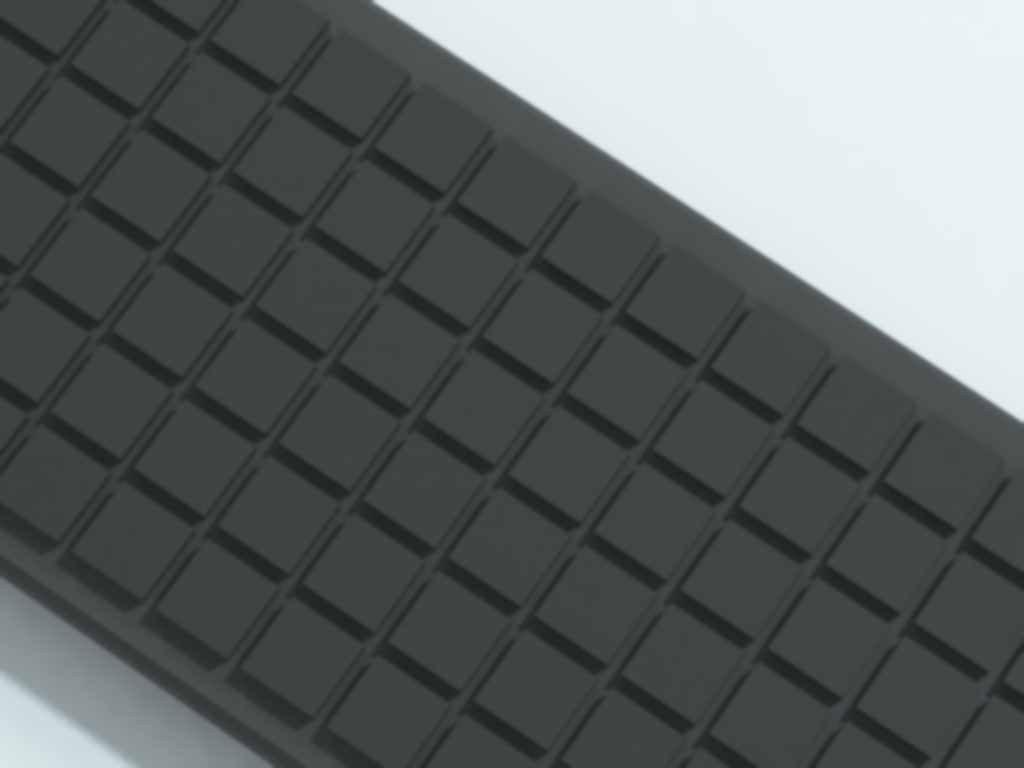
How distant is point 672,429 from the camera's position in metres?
0.679

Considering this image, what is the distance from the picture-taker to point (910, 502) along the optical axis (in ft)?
2.221

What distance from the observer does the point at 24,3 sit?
70.4 centimetres

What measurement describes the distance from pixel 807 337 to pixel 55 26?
154 millimetres

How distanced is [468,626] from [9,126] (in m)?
0.131

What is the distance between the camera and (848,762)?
2.168 feet

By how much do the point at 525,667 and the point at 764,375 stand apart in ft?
0.231

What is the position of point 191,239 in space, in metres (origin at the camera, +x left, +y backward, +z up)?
(0.060, -0.690, 0.027)

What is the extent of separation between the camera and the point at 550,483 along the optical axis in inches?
26.62

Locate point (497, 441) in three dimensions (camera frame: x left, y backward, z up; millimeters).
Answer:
(3, -678, -11)

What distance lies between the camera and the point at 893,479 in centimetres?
67.6

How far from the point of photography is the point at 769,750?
2.170 ft

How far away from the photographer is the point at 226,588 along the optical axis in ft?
2.201

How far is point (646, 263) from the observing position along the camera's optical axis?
691mm

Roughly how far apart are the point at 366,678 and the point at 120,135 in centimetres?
11.5

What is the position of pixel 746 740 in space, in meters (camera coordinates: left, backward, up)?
(-0.042, -0.662, -0.064)

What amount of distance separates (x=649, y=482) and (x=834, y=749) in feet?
0.194

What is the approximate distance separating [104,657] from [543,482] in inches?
3.46
